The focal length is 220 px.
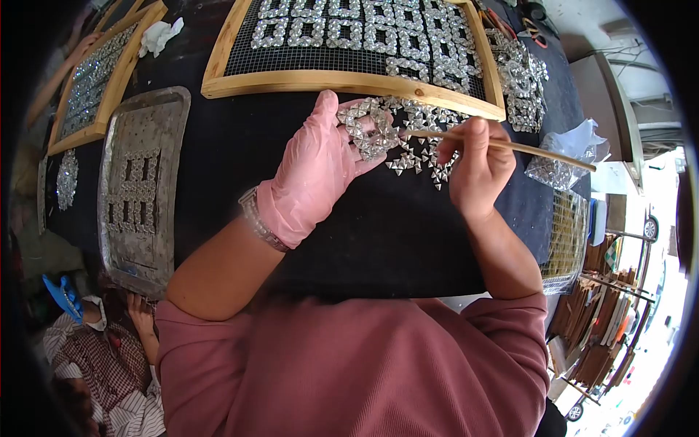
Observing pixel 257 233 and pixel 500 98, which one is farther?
pixel 500 98

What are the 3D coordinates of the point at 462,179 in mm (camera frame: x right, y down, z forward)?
(102, -40, 186)

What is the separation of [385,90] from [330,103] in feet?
0.38

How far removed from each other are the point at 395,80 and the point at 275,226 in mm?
221

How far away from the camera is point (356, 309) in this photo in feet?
0.84

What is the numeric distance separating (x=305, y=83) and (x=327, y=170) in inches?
4.96

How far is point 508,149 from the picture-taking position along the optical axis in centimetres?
15.6

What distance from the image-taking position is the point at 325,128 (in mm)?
169

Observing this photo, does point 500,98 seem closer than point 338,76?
No

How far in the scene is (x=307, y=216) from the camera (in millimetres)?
194

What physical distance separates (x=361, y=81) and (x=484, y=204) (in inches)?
7.64

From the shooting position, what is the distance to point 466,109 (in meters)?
0.26

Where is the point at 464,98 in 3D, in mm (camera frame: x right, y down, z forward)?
(155, -171, 245)

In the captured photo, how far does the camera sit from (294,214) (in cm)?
18.2

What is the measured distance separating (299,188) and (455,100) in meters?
0.24

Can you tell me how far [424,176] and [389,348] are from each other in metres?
0.21

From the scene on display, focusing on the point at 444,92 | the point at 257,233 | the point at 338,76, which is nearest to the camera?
the point at 257,233

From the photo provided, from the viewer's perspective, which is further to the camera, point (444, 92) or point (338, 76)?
point (444, 92)

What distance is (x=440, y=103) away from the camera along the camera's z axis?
10.12 inches

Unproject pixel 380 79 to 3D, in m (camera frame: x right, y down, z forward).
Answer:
(0.035, -0.174, 0.229)

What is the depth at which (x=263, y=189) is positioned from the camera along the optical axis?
0.18 metres

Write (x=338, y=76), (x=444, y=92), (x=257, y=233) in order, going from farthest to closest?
(x=444, y=92)
(x=338, y=76)
(x=257, y=233)

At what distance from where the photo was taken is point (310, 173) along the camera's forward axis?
0.17m
